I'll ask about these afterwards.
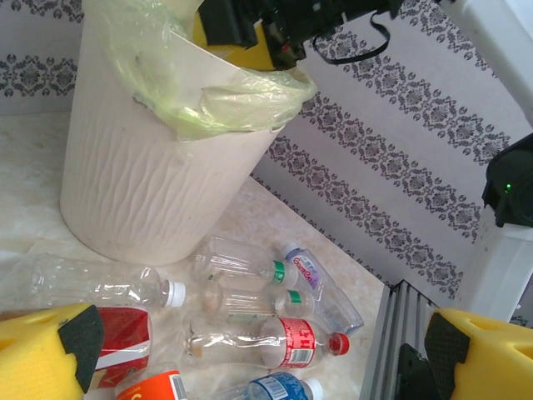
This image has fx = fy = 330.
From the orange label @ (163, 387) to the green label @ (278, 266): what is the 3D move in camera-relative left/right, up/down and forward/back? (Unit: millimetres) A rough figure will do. right: 113; up: 62; forward: 230
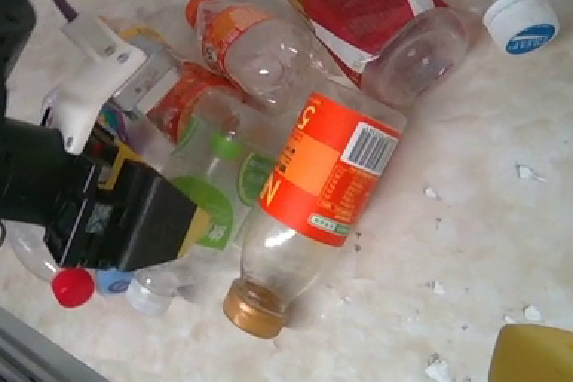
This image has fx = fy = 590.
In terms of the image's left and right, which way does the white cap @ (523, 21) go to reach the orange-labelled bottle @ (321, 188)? left
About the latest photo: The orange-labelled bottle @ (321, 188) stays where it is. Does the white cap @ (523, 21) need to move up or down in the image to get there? down
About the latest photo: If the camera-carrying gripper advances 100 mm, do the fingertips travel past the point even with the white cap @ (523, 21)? no
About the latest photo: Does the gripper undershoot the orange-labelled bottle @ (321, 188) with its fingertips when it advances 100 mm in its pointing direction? yes
